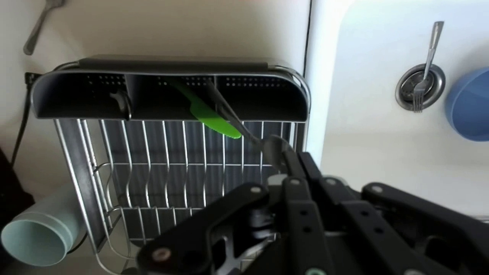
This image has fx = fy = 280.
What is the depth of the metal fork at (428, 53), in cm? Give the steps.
True size ≈ 19.7 cm
Edge pixels: (414, 112), (437, 21)
Size in the image = √((437 − 414)² + (112 − 21)²) = 94 px
Depth = focal length × true size / size in the image = 280 × 19.7 / 94 = 58.7 cm
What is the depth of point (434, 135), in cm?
68.9
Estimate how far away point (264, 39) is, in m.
0.426
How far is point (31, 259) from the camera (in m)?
0.422
